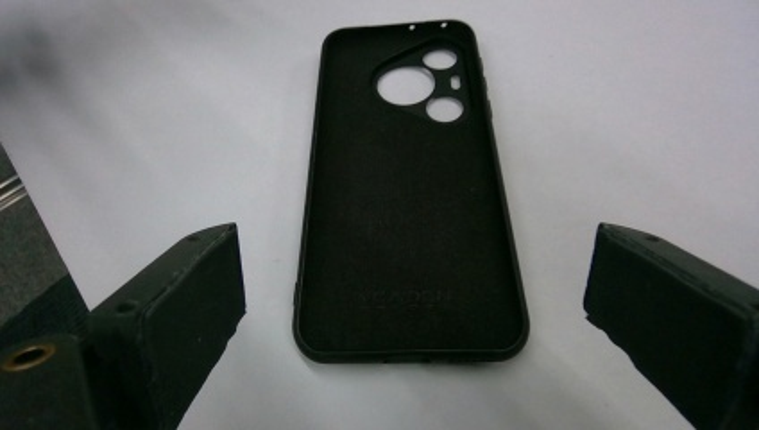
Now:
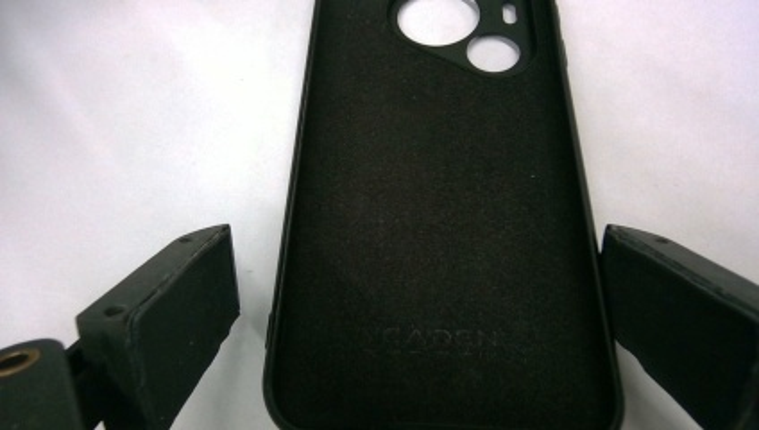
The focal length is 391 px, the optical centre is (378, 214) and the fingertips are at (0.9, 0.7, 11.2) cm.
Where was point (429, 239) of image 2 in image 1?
[403, 233]
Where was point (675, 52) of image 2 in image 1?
[568, 107]
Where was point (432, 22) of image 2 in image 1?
[401, 88]
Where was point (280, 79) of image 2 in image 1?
[294, 129]
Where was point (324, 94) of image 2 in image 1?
[328, 139]
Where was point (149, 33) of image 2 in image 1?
[193, 89]
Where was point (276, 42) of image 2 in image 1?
[290, 103]
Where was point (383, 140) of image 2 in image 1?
[370, 169]
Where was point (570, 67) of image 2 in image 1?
[495, 118]
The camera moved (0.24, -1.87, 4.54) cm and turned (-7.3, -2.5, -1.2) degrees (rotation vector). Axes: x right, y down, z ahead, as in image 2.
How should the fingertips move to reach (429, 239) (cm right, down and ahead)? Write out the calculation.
In image 1: (403, 233)
Lens distortion: small
Without the rotation = (403, 233) rotated by (7.3, 2.5, 1.2) degrees = (420, 184)
Shift in y = 184 - 239 = -55 px
Pixels from centre = 184 - 214 = -30 px
Depth = (focal length * move down - pixels from centre * move ahead) / shift = (391 * (-1.87) - (-30) * 4.54) / (-55) = (-731.17 - (-136.2)) / (-55) = -594.97 / (-55) = 10.8 cm
Right of the camera = (x - centre x) * depth / focal length = (429 - 378) * 10.8 / 391 = 1.4 cm
Down from the camera = (y - centre y) * depth / focal length = (239 - 214) * 10.8 / 391 = 0.7 cm
From the fingertips = (right, down, depth) - fingertips = (1.4, 0.7, 10.8) - (0.9, 0.7, 11.2) = (0.5, 0.0, -0.4) cm
Between the fingers? yes
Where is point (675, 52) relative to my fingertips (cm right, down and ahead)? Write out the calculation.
In image 1: (568, 107)
Lens distortion: small
Without the rotation = (568, 107) rotated by (7.3, 2.5, 1.2) degrees = (602, 52)
Shift in x = 602 - 675 = -73 px
Pixels from centre = 602 - 378 = 224 px
Depth = (focal length * move right - pixels from centre * move ahead) / shift = (391 * 0.24 - 224 * 4.54) / (-73) = (93.84 - 1016.96) / (-73) = -923.12 / (-73) = 12.6 cm
Right of the camera: about 9.7 cm
Down from the camera: about -5.3 cm
From the fingertips = (right, down, depth) - fingertips = (9.7, -5.3, 12.6) - (0.9, 0.7, 11.2) = (8.8, -6.0, 1.4) cm
Between the fingers? no
